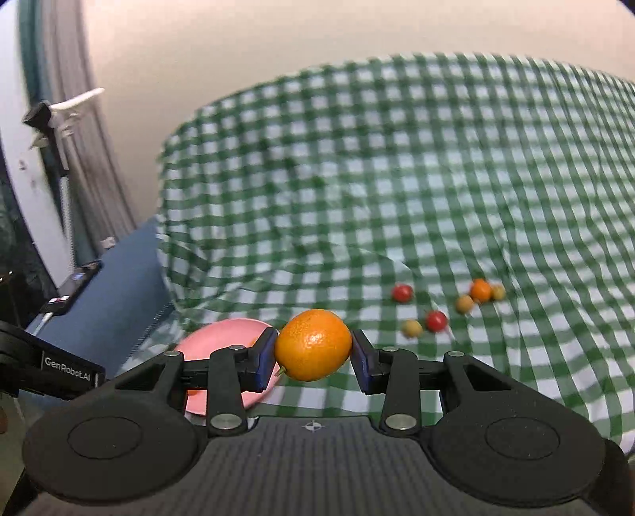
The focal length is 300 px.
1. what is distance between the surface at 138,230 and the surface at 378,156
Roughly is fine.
62 cm
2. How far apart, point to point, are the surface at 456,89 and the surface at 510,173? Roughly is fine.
25 cm
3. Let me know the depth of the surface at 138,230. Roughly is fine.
65 cm
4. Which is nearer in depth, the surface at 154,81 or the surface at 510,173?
the surface at 510,173
